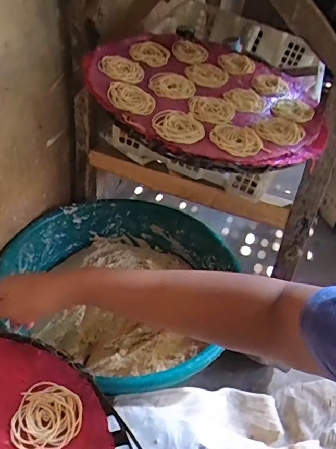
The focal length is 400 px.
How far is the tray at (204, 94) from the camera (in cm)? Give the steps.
Edges: (83, 73), (327, 135)
Actual size ~ 38.4 cm
Apparent size = sqrt((327 - 83)**2 + (135 - 73)**2) = 252 px
Distance from the camera = focal length * actual size / apparent size = 400 * 38.4 / 252 = 61.0 cm
